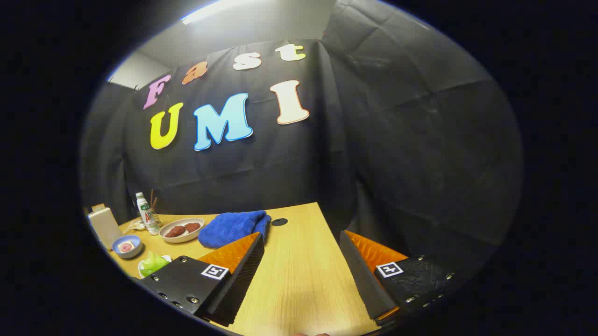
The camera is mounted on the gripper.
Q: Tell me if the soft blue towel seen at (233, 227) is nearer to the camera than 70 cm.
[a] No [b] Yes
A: [b] Yes
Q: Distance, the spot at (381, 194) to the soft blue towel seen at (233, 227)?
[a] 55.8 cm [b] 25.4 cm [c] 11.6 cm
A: [a] 55.8 cm
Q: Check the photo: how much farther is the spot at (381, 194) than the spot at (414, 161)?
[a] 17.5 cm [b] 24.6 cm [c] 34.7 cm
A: [a] 17.5 cm
